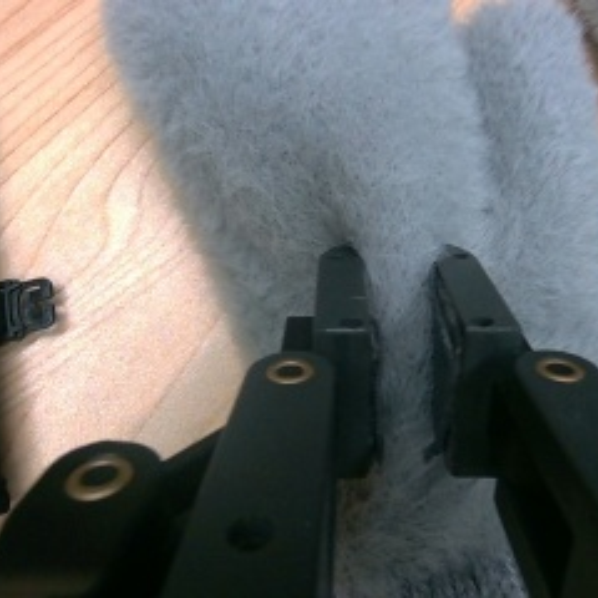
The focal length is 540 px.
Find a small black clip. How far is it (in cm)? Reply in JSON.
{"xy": [21, 310], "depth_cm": 11.6}
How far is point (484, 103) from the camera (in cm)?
13.2
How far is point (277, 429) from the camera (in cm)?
6.1
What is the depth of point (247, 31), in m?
0.122
